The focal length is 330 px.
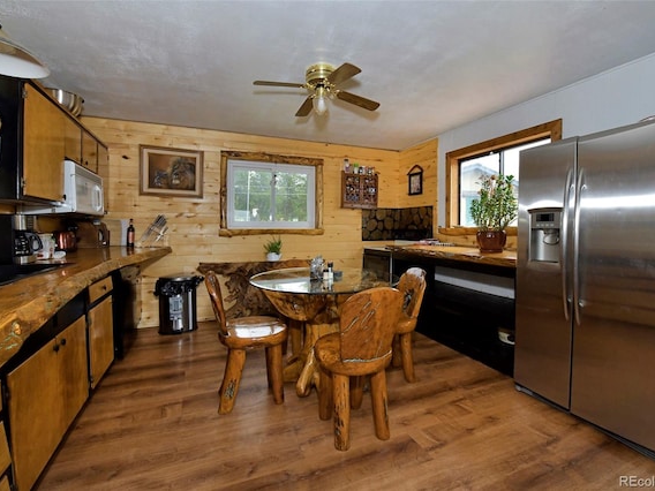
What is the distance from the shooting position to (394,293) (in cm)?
171

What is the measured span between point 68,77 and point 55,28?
0.79 metres

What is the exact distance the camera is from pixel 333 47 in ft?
7.39

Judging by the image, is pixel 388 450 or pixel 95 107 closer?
pixel 388 450

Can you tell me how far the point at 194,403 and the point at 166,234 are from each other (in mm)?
2384

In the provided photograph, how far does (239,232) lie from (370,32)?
288cm

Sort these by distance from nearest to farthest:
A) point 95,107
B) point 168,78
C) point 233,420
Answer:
point 233,420, point 168,78, point 95,107

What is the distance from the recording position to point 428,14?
1.93 meters

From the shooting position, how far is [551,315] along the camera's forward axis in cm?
223

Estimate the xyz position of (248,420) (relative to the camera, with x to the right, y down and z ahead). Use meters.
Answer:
(-0.50, 1.11, 2.09)

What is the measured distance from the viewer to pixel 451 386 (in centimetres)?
257

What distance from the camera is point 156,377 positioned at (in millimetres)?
2676

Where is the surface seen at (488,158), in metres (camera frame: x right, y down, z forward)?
(1.86, -1.01, 3.81)

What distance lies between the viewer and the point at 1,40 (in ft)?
4.07

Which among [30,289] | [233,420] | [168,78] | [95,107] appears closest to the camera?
[30,289]

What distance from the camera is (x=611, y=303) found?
191 cm

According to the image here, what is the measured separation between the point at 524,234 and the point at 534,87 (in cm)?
145

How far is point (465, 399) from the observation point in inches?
93.7

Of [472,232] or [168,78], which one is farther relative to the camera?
[472,232]

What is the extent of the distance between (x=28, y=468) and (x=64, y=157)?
215 cm

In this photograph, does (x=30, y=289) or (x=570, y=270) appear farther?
(x=570, y=270)

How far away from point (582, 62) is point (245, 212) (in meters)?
3.71

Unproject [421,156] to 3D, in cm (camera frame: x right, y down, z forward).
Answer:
(135, -129, 474)
